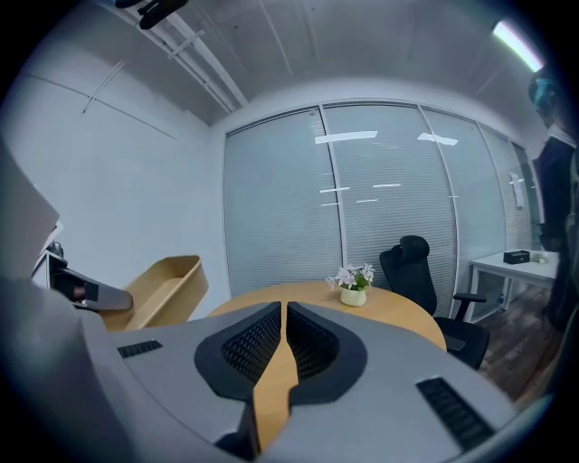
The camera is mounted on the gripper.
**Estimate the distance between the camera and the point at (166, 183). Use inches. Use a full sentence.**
The camera depth at the point at (166, 183) is 34.1 inches.

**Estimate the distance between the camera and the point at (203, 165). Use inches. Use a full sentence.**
The camera depth at the point at (203, 165) is 48.9 inches.

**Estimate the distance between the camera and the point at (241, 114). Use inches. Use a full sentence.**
The camera depth at the point at (241, 114) is 46.3 inches.

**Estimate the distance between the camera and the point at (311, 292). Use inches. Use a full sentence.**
The camera depth at the point at (311, 292) is 31.9 inches.

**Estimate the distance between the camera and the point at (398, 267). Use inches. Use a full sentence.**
The camera depth at the point at (398, 267) is 28.5 inches.

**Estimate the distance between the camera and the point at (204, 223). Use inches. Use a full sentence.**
The camera depth at the point at (204, 223) is 50.0 inches.

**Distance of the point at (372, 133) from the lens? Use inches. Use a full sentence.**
The photo places the point at (372, 133) at a depth of 35.8 inches.

